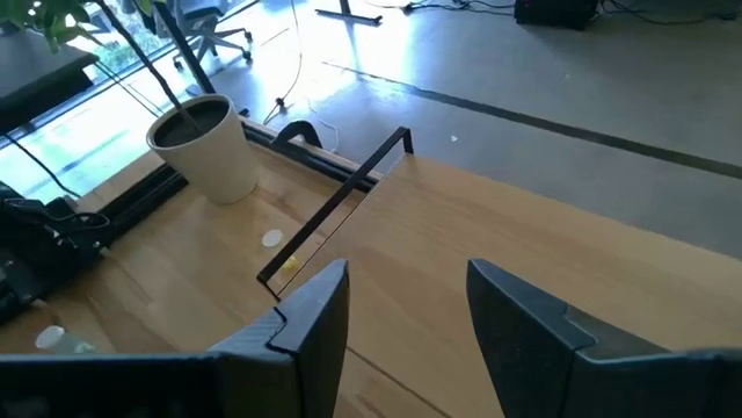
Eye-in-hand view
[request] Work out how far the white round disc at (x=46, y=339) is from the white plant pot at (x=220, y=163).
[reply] About 29.6 cm, straight-line.
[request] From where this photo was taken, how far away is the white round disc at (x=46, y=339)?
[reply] Depth: 43.8 cm.
